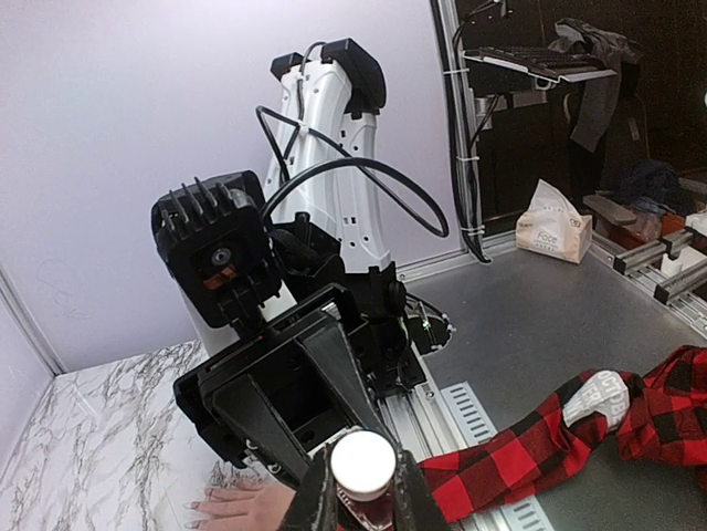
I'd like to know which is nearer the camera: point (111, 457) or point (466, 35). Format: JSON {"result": "point (111, 457)"}
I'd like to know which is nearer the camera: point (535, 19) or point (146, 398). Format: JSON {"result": "point (146, 398)"}
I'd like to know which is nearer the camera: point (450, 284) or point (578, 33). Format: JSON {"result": "point (450, 284)"}
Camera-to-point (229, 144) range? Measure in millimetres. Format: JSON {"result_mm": 581}
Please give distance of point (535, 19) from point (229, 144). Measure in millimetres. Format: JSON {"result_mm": 1385}
